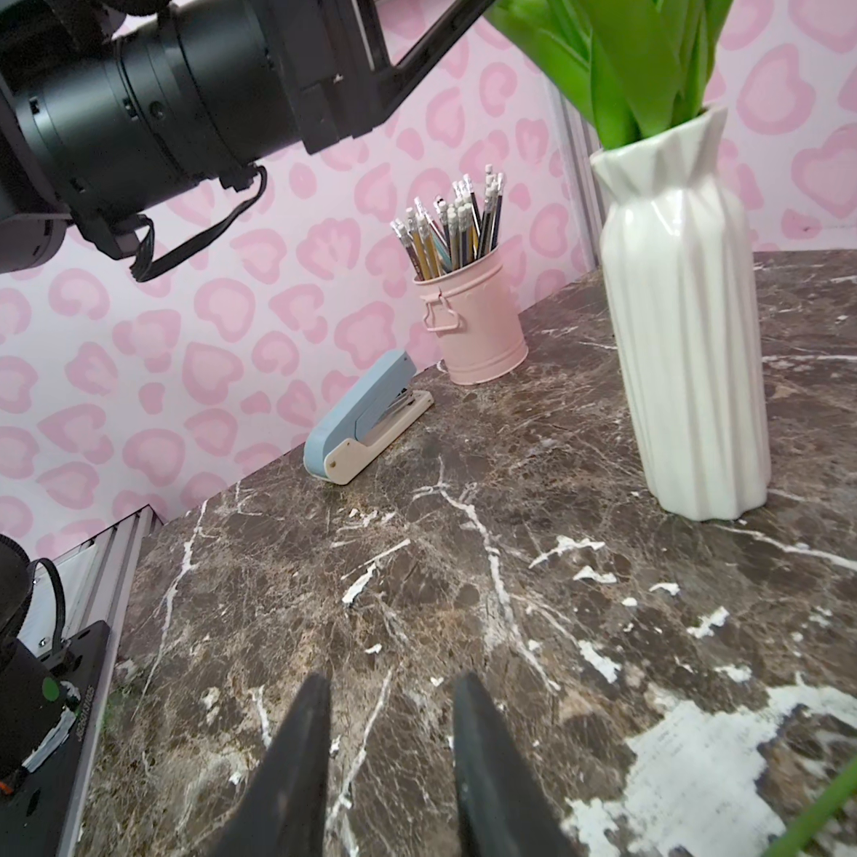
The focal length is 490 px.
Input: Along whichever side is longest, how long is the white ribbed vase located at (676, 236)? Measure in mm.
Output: around 178 mm
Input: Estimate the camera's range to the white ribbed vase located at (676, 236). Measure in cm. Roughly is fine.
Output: I'd estimate 20 cm.
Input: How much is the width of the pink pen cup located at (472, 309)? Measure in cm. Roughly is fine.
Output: 9 cm
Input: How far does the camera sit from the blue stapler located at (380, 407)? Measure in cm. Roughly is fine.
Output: Its depth is about 48 cm.
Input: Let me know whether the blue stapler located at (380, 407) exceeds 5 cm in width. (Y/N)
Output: Y
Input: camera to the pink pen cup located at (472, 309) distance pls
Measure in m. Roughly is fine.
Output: About 0.49 m from the camera.
